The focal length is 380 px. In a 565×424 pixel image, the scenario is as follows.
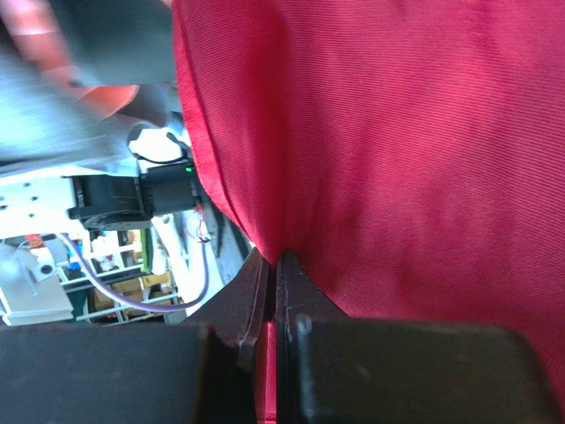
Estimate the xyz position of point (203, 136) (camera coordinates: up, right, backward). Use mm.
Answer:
(24, -25, -119)

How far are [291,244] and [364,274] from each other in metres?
0.03

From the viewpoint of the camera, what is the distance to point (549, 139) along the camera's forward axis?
80mm

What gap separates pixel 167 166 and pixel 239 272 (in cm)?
38.1

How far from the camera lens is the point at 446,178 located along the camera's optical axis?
0.337 ft

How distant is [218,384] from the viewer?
45mm

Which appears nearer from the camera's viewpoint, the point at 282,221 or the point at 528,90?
the point at 528,90

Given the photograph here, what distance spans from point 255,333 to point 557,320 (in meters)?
0.07

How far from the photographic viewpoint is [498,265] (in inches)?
3.81

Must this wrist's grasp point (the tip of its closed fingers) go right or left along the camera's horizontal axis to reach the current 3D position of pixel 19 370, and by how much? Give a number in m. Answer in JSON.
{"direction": "left", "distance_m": 0.017}

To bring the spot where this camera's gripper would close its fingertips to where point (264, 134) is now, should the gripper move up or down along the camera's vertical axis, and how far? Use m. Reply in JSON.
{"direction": "up", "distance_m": 0.041}

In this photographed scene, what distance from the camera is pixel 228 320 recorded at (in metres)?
0.08

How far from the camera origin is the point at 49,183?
15.65 inches

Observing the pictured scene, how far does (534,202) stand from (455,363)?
69 millimetres

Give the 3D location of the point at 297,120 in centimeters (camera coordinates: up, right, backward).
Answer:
(3.0, 0.5, -12.4)

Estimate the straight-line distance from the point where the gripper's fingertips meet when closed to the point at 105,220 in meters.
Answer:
0.33

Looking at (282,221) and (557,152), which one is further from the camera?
(282,221)

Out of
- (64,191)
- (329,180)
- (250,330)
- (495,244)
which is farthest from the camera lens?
(64,191)

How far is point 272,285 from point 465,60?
7.5 centimetres

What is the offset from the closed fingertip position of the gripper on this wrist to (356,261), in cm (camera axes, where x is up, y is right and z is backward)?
(0.0, 3.1, 1.6)

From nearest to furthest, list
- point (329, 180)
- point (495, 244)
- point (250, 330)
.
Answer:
point (250, 330)
point (495, 244)
point (329, 180)

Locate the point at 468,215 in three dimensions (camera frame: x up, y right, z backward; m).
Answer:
(-0.001, 0.049, -0.100)

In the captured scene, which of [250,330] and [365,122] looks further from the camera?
[365,122]

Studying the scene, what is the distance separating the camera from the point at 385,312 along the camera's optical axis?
131 millimetres

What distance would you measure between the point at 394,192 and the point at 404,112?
0.078 feet

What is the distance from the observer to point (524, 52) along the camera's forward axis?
0.263ft

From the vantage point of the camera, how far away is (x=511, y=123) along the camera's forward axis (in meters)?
0.09
